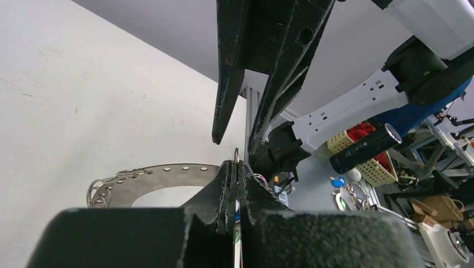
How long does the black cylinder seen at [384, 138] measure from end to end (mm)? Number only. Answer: 210
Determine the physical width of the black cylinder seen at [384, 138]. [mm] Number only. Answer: 66
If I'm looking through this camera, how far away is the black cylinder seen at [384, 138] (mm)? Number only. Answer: 698
